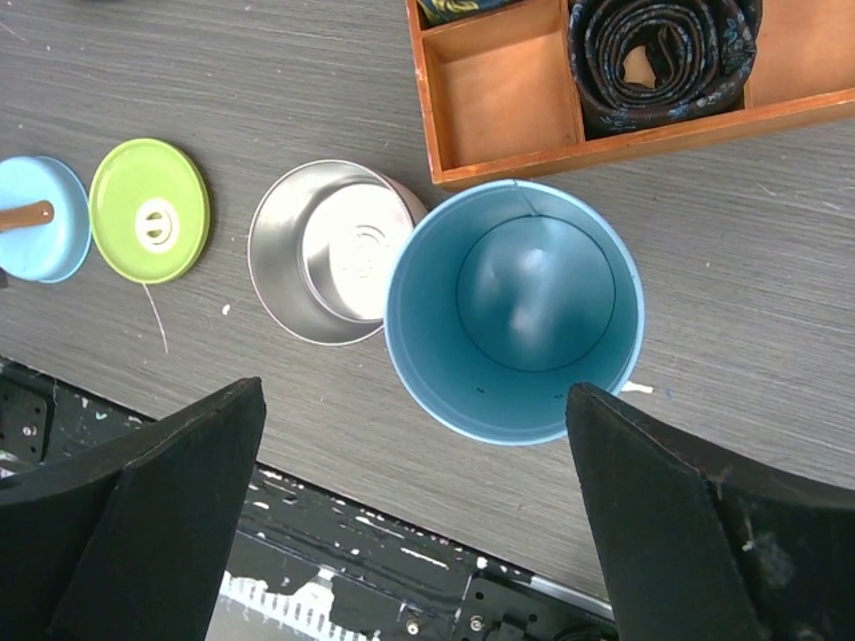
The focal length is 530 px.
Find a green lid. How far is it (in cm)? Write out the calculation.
Pixel: (150, 212)
Opposite edges: (149, 139), (149, 283)
Apparent size = 283 - 139 = 144 px
Physical size ~ 11.4 cm
Distance from the camera = focal length * physical size / apparent size = 530 * 11.4 / 144 = 42.0 cm
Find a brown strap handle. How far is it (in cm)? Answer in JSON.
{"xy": [34, 214], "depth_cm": 43.2}
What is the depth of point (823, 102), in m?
0.259
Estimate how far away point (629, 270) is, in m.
0.194
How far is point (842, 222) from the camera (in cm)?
30.3
